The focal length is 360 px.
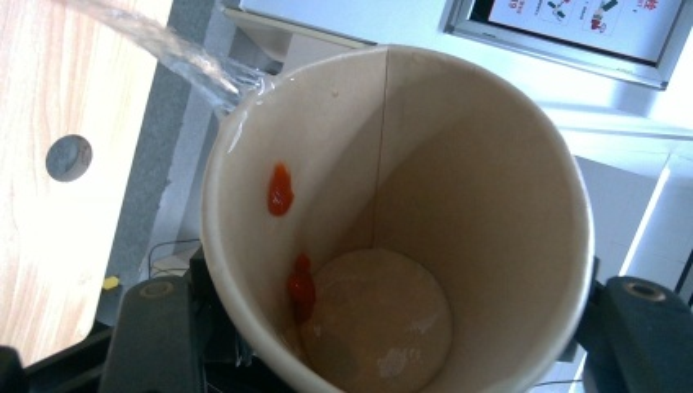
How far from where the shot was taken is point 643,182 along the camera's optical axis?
1.553m

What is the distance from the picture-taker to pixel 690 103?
4.135 ft

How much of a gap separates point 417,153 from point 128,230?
1527mm

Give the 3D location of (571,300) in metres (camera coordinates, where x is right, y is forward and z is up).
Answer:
(0.041, 0.063, -0.019)

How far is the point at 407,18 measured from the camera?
135.9 cm

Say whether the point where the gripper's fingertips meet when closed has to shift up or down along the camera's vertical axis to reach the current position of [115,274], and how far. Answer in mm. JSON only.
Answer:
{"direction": "down", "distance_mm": 300}

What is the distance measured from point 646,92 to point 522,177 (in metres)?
1.638

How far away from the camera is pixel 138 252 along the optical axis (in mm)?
1478

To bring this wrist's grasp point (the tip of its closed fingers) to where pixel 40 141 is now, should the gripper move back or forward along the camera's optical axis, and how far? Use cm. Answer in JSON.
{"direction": "forward", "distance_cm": 21.0}

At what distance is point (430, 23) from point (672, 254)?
1.516m

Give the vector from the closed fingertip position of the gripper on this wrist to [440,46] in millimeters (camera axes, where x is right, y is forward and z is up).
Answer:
(355, 1245, 579)

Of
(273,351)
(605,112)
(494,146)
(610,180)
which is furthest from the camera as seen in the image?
(610,180)

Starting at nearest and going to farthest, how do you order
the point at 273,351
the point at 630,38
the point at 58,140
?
the point at 273,351 → the point at 58,140 → the point at 630,38

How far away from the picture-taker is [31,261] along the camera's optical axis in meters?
0.353

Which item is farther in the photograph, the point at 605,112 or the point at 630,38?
the point at 605,112

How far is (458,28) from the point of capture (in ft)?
4.372

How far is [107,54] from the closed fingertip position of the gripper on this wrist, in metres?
0.383

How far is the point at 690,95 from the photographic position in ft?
4.133

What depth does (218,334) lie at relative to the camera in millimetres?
75

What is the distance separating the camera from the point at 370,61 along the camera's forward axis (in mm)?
101

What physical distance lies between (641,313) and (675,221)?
2106 mm

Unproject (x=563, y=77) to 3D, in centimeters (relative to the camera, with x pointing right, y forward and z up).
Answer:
(82.0, 133.0, 44.6)

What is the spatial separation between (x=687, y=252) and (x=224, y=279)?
2.215 m

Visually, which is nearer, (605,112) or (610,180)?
(605,112)

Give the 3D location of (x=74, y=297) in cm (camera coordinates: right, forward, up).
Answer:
(-32.5, 42.2, -12.1)

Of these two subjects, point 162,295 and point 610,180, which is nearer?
point 162,295

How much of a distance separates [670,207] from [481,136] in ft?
6.741
